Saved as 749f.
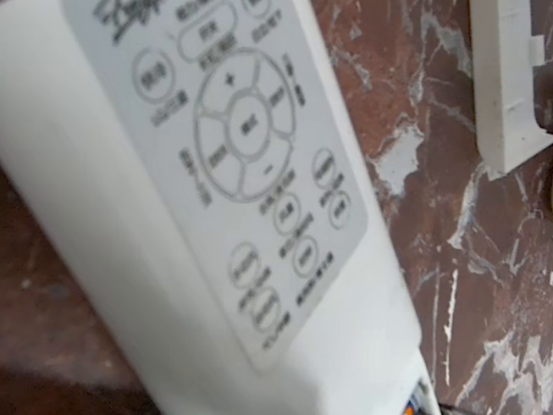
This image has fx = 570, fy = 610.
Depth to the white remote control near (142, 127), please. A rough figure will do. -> 3 inches.
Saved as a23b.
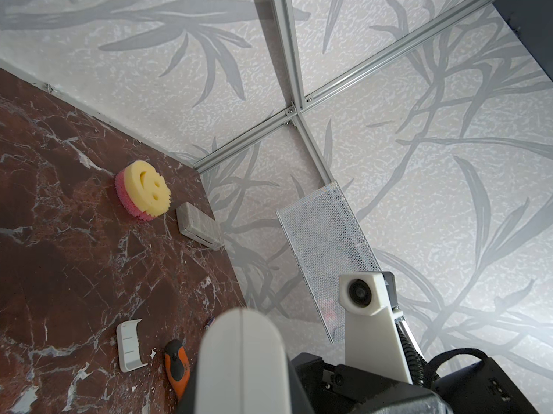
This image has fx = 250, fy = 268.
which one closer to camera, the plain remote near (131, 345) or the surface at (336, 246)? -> The plain remote near (131, 345).
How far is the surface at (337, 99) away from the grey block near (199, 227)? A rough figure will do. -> 22 inches.
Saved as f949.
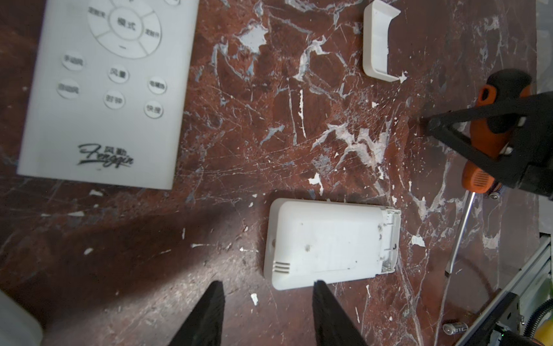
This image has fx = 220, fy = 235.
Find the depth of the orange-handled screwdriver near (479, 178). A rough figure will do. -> 8 inches.
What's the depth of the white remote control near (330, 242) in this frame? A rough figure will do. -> 6 inches.
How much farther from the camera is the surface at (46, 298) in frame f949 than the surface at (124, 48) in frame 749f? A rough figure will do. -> 1 inch.
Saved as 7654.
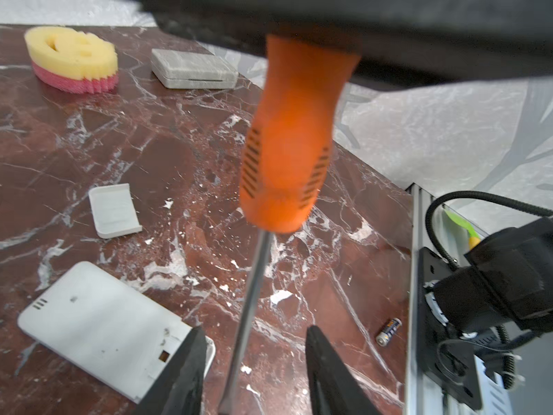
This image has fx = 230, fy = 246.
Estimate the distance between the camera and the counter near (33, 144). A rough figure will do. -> 9 inches.
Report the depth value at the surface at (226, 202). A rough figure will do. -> 12 inches.
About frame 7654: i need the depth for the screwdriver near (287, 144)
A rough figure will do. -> 2 inches.
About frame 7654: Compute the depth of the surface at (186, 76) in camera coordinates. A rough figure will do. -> 16 inches.
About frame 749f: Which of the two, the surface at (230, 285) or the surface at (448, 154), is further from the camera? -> The surface at (448, 154).
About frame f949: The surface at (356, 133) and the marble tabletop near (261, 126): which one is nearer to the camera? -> The marble tabletop near (261, 126).
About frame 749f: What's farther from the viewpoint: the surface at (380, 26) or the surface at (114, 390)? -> The surface at (380, 26).
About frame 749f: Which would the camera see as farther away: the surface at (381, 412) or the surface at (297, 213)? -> The surface at (381, 412).
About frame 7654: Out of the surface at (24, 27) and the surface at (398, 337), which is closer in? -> The surface at (398, 337).
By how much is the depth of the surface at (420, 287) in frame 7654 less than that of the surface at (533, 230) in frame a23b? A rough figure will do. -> 13 inches.
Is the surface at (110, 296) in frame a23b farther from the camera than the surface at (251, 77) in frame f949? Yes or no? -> Yes.
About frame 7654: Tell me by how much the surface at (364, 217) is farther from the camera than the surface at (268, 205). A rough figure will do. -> 14 inches.
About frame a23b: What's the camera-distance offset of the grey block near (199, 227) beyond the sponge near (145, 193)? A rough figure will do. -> 6 inches.
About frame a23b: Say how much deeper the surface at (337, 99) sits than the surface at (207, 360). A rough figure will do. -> 29 inches.
